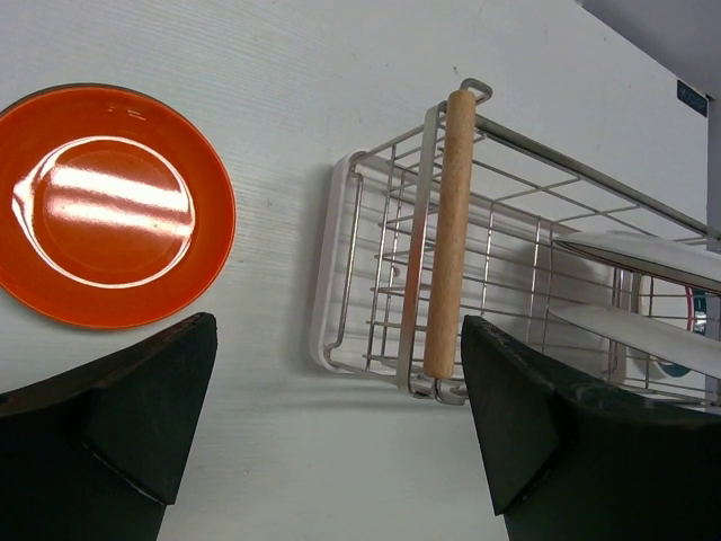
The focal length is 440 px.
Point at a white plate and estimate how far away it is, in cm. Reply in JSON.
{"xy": [659, 338], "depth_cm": 35.0}
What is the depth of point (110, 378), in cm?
8.9
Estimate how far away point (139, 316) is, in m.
0.288
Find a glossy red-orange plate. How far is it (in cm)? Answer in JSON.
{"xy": [118, 205], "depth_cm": 29.5}
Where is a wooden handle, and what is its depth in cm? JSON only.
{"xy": [446, 281], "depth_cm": 21.4}
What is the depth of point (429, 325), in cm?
21.5
